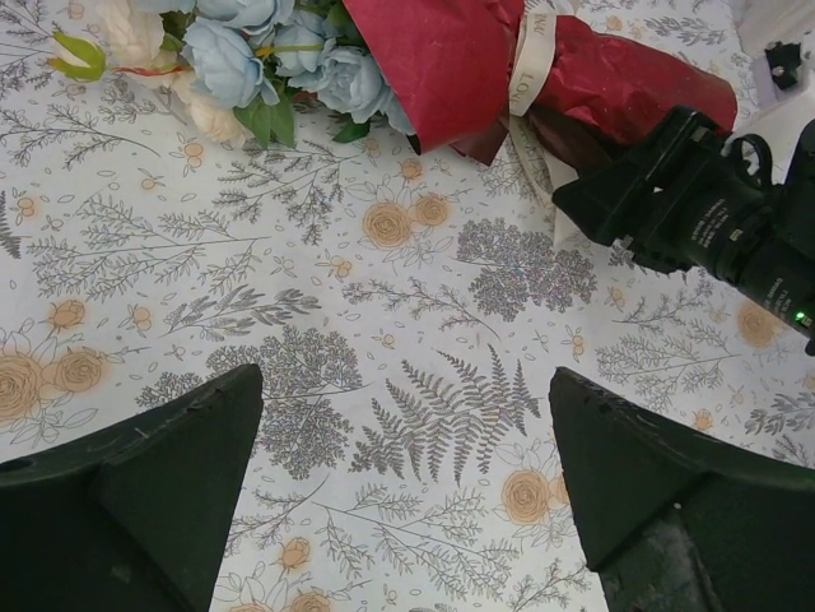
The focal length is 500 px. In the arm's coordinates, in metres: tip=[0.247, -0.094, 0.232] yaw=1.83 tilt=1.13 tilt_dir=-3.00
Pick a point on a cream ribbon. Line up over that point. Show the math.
Cream ribbon: pixel (536, 38)
Going straight down, the gripper lands at: (329, 411)
Offset right in the image ~ 0.136 m
Offset up in the image ~ 0.283 m
Image right, in the arm's axes = (cos(yaw), sin(yaw)) = (cos(1.83), sin(1.83)) = (-0.256, 0.967)
Image up, in the arm's axes = (-sin(yaw), cos(yaw)) = (-0.967, -0.256)
Move = offset right * image right + offset up * image up = 0.136 * (-0.256, 0.967) + 0.283 * (-0.967, -0.256) = (-0.308, 0.059) m
Goal = tip + move = (0.247, -0.094) + (-0.308, 0.059) = (-0.061, -0.035) m
Length of the move = sqrt((-0.308)**2 + 0.059**2) = 0.314 m
Lined up to begin with (within 0.02 m)? 0.314 >= 0.02, so no
